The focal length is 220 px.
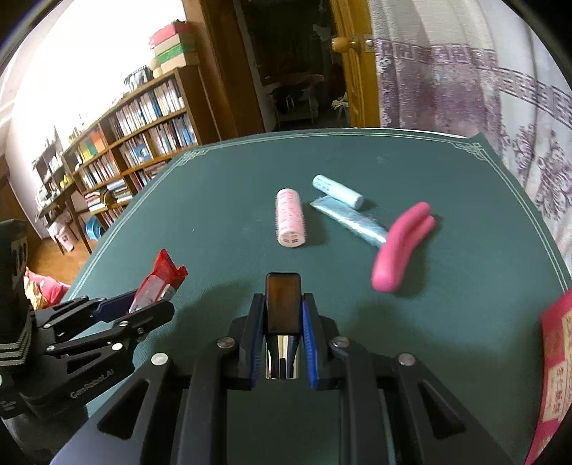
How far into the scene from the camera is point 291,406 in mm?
119

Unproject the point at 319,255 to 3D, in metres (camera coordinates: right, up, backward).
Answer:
(0.036, -0.011, -0.205)

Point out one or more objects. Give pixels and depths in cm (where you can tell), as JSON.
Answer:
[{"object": "silvery blue tube", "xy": [352, 222], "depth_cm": 21.0}, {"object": "pink cylinder", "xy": [290, 222], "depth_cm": 21.1}, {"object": "shiny metal cap", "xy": [282, 355], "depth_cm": 9.5}, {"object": "pale blue tube", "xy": [338, 191], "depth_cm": 24.1}, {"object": "red box", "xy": [558, 365]}]

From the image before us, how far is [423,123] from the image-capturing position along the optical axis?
1.348ft

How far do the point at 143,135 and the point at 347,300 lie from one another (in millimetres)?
1606

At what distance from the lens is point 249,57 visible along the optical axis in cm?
182.3

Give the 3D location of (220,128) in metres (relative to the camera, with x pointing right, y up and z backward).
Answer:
(-0.404, 0.760, -1.269)

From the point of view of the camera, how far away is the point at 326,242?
21.4 centimetres

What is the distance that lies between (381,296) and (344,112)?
3.581 metres

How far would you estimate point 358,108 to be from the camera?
70.7cm

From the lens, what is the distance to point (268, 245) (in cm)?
22.7

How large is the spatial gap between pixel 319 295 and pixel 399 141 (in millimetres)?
344

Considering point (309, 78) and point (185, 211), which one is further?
point (309, 78)

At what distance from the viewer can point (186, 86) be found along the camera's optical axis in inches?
36.01

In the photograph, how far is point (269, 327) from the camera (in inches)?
4.01

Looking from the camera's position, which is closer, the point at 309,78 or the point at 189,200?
the point at 189,200

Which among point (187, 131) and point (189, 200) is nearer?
point (189, 200)

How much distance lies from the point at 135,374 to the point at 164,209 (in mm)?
334
